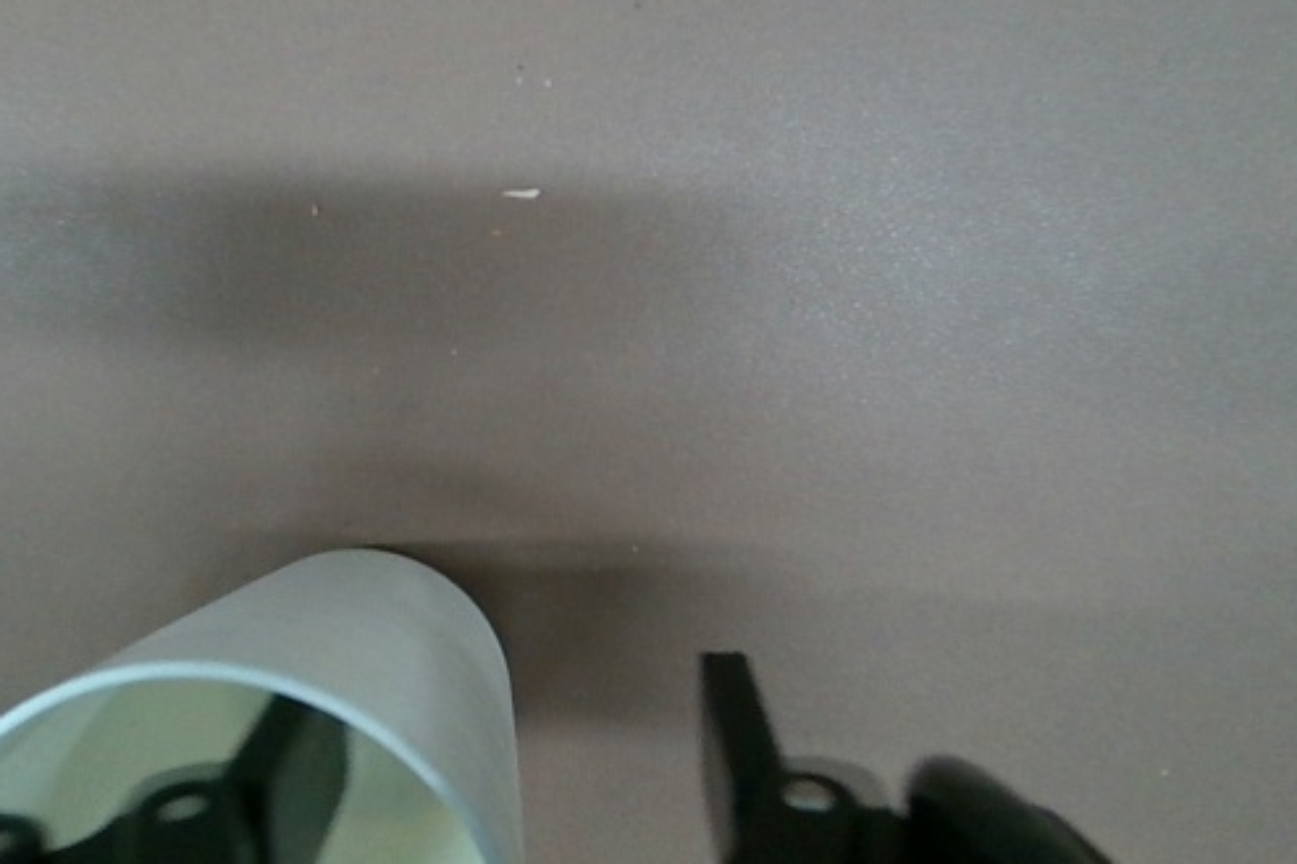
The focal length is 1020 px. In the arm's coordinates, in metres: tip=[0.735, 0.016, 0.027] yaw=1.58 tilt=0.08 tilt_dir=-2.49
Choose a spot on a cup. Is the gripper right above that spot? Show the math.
Cup: pixel (368, 668)
Going straight down, the gripper lands at: (514, 697)
Gap right in the picture ≈ -0.014 m
Gap up in the picture ≈ 0.018 m
Picture right, in the arm's axes = (cos(yaw), sin(yaw)) = (cos(1.58), sin(1.58)) = (-0.009, 1.000)
Picture up, in the arm's axes = (-sin(yaw), cos(yaw)) = (-1.000, -0.009)
Move = gap right × picture right + gap up × picture up = -0.014 × (-0.009, 1.000) + 0.018 × (-1.000, -0.009) = (-0.018, -0.014) m
Goal = tip + move = (0.735, 0.016) + (-0.018, -0.014) = (0.717, 0.002) m
Length of the move = √((-0.018)² + (-0.014)²) = 0.023 m
Lined up (within 0.02 m)? 0.023 ≥ 0.02, so no
